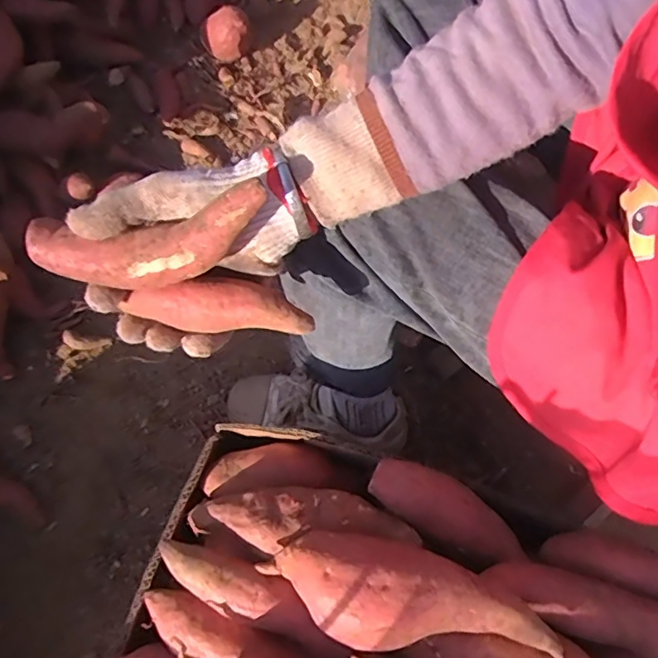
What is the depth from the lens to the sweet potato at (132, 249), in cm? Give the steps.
Edges: (26, 250), (261, 207)
Real span across the view ≈ 14.6 cm
Span in pixels = √((261 − 26)² + (250 − 207)²) = 239 px
Focal length ≈ 560 px
Depth = focal length × real span ÷ span in pixels = 560 × 14.6 ÷ 239 = 34.2 cm
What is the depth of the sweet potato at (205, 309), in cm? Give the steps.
Edges: (119, 308), (300, 309)
Real span across the view ≈ 12.1 cm
Span in pixels = √((300 − 119)² + (309 − 308)²) = 181 px
Depth = focal length × real span ÷ span in pixels = 560 × 12.1 ÷ 181 = 37.4 cm
